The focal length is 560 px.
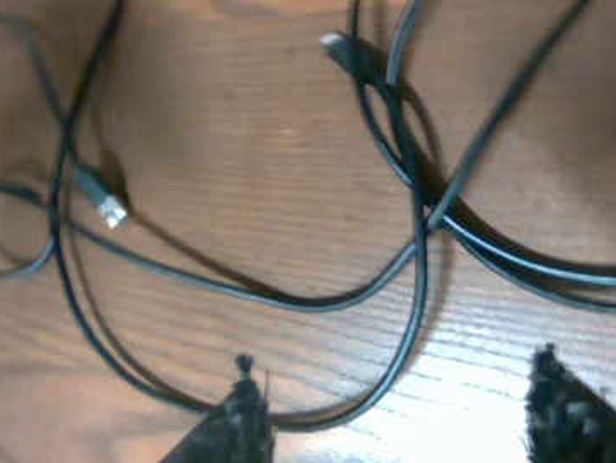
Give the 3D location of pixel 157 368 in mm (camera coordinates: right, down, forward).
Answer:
(-73, 67, 286)

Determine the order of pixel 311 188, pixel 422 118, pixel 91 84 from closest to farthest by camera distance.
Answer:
pixel 422 118 < pixel 311 188 < pixel 91 84

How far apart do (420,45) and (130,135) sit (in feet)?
0.521

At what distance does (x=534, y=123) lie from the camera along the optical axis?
0.633 feet

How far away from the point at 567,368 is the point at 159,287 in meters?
0.193

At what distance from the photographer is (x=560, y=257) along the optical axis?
0.618ft

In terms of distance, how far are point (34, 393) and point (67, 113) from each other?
0.516 ft

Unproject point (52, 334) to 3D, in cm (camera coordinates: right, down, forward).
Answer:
(-13.9, 5.6, 32.6)

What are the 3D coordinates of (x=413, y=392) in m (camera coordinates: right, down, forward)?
(0.043, 0.064, 0.217)

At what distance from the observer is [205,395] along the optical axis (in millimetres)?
271

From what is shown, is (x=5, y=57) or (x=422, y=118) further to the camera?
(x=5, y=57)

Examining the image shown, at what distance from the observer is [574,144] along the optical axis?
0.610 ft

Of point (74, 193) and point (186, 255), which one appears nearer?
point (186, 255)

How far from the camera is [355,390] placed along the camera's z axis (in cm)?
23.1

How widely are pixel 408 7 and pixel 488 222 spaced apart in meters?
0.092

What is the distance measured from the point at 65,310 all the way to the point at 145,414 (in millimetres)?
76

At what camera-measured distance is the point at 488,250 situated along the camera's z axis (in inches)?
7.89

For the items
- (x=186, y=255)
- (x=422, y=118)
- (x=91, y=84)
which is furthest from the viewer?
(x=91, y=84)

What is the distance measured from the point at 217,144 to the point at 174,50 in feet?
0.182

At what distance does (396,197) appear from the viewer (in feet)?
0.725

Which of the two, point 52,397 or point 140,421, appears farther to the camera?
point 52,397

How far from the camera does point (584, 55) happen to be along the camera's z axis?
0.184 m

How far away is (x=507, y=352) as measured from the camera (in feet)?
0.650
